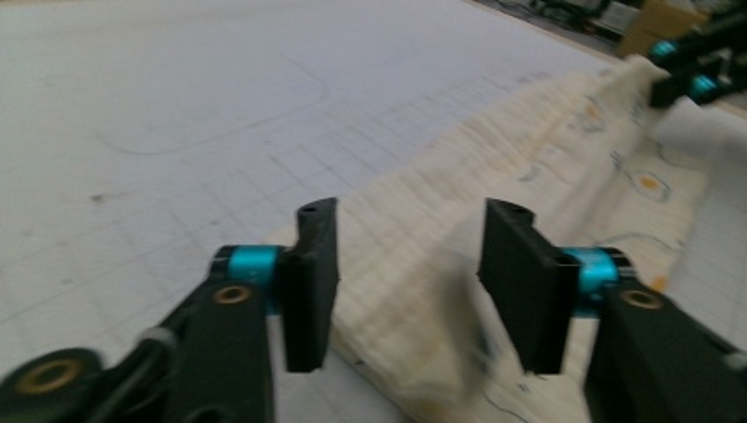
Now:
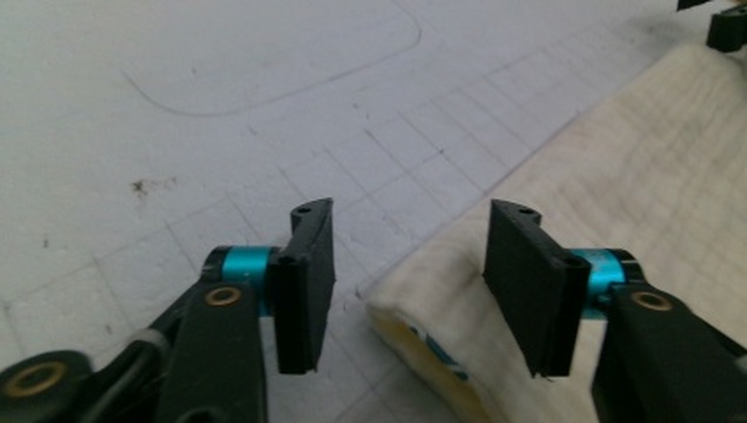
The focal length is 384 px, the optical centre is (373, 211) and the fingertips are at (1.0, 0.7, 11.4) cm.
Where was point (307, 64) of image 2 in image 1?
[232, 117]
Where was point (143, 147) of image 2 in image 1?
[102, 174]
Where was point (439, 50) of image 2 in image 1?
[339, 102]
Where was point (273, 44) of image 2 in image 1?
[208, 106]
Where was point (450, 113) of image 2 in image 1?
[340, 143]
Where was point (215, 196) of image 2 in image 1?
[152, 202]
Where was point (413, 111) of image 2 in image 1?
[311, 143]
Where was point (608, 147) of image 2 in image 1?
[450, 154]
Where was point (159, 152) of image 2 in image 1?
[114, 177]
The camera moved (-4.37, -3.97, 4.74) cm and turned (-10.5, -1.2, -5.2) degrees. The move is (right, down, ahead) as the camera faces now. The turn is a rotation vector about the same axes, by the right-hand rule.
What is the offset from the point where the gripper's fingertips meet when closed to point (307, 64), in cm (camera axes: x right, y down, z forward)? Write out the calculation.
Match in image 1: (232, 117)
Lens distortion: small
Corrected for the turn = (232, 117) rotated by (10.5, 1.2, 5.2) degrees = (245, 26)
Parallax in x = 245 - 307 = -62 px
Pixels from centre = 245 - 373 = -128 px
Depth = (focal length * move right - pixels from centre * move ahead) / parallax = (384 * (-4.37) - (-128) * 4.74) / (-62) = (-1678.08 - (-606.72)) / (-62) = -1071.36 / (-62) = 17.3 cm
Right of the camera = (x - centre x) * depth / focal length = (307 - 373) * 17.3 / 384 = -3.0 cm
Down from the camera = (y - centre y) * depth / focal length = (64 - 211) * 17.3 / 384 = -6.6 cm
Offset = (right, down, depth) - fingertips = (-3.0, -6.6, 17.3) - (1.0, 0.7, 11.4) = (-4.0, -7.3, 5.9) cm
If I closed now, would that point be between the fingertips? no
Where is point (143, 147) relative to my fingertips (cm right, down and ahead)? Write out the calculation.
Match in image 1: (102, 174)
Lens distortion: small
Corrected for the turn = (102, 174) rotated by (10.5, 1.2, 5.2) degrees = (111, 77)
Parallax in y = 77 - 147 = -70 px
Pixels from centre = 77 - 211 = -134 px
Depth = (focal length * move down - pixels from centre * move ahead) / parallax = (384 * (-3.97) - (-134) * 4.74) / (-70) = (-1524.48 - (-635.16)) / (-70) = -889.32 / (-70) = 12.7 cm
Right of the camera = (x - centre x) * depth / focal length = (143 - 373) * 12.7 / 384 = -7.6 cm
Down from the camera = (y - centre y) * depth / focal length = (147 - 211) * 12.7 / 384 = -2.1 cm
Offset = (right, down, depth) - fingertips = (-7.6, -2.1, 12.7) - (1.0, 0.7, 11.4) = (-8.6, -2.8, 1.3) cm
If I closed now, would that point be between the fingertips? no
